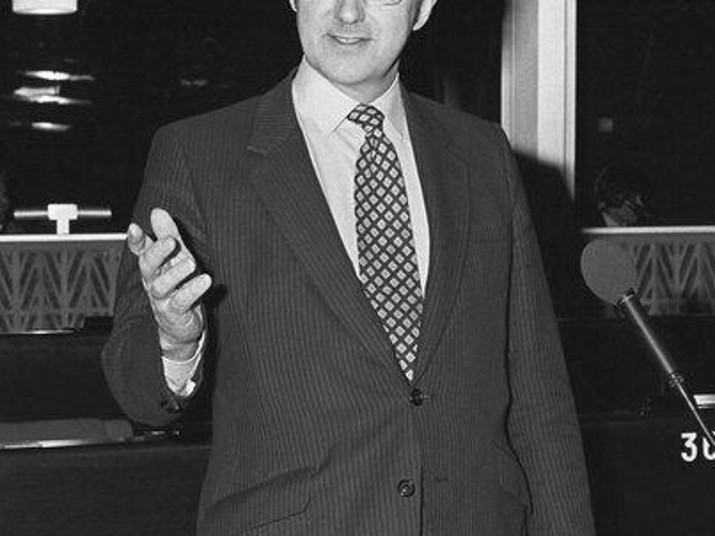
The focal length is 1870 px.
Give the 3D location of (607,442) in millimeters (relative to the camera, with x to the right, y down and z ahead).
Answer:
(502, 351, 3733)

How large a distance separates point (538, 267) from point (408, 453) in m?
0.37

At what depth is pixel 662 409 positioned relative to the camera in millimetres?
3999

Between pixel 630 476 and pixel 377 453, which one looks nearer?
pixel 377 453

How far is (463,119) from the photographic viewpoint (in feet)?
7.93

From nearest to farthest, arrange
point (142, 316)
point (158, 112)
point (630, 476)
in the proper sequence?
point (142, 316), point (630, 476), point (158, 112)

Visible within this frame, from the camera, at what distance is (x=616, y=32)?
9582mm

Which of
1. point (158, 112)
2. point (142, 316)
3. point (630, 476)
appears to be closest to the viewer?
point (142, 316)

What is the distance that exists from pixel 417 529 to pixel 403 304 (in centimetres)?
27

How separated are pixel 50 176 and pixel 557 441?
22.6 ft

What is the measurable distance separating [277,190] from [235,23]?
681cm

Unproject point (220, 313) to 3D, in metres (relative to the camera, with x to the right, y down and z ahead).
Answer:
(-0.16, 0.05, 2.20)

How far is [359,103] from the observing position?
7.53 ft

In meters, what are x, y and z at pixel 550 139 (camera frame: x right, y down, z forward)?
(0.84, -0.56, 8.12)

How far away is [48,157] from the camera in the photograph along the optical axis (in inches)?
354

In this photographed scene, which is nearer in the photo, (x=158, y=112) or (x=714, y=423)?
(x=714, y=423)

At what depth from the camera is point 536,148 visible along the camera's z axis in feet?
26.7

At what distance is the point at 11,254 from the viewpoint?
740 centimetres

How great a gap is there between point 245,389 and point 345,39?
0.43 meters

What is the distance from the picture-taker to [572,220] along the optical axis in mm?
8346

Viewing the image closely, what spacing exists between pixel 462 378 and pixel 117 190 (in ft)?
23.1

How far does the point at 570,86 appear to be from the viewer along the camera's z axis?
8083mm
